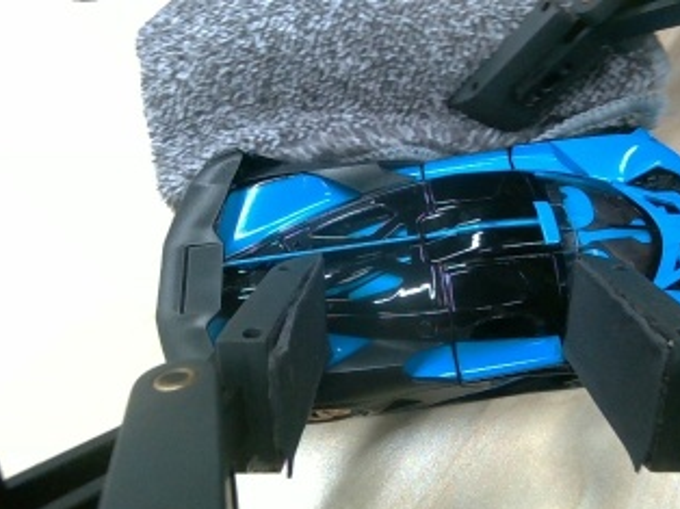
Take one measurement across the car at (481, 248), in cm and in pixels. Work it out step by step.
Real size ≈ 6.3 cm
Edges: (474, 155), (492, 395)
Apparent size = √((492 - 474)² + (395 - 155)²) = 241 px
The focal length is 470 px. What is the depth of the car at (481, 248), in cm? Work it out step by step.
Distance = focal length × real size / apparent size = 470 × 6.3 / 241 = 12.3 cm
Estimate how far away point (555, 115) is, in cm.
13.8
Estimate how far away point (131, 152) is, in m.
0.166
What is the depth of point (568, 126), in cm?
13.6
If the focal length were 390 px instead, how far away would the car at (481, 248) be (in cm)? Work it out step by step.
Distance = focal length × real size / apparent size = 390 × 6.3 / 241 = 10.2 cm
